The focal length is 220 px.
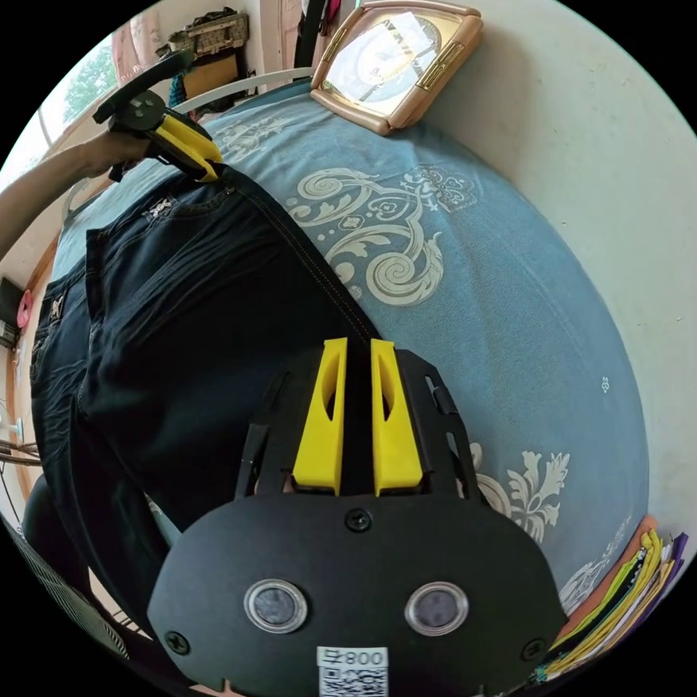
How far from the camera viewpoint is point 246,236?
19.5 cm

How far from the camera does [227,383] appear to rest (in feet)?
0.53

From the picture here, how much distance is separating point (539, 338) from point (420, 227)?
0.18 m

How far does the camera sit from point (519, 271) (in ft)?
0.69

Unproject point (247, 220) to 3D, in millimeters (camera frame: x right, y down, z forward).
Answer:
(-108, -135, 201)

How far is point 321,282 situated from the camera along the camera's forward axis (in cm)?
18.9

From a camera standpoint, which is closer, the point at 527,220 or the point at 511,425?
the point at 511,425

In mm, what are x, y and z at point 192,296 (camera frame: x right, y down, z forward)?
(-147, -49, 178)

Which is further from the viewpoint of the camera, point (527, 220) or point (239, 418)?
point (527, 220)

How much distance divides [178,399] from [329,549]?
7.14 inches

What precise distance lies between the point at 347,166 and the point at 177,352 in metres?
0.30

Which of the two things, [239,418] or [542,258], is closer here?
[239,418]

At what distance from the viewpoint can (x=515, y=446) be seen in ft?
0.52

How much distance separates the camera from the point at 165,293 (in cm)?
17.8

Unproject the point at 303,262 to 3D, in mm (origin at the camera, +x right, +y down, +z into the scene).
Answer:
(-41, -77, 193)

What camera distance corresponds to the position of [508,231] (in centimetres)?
22.6

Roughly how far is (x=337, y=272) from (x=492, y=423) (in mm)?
197

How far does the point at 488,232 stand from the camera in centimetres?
22.3

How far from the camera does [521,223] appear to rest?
234mm

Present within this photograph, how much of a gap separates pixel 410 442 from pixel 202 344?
180mm

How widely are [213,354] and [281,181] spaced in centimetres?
23.4
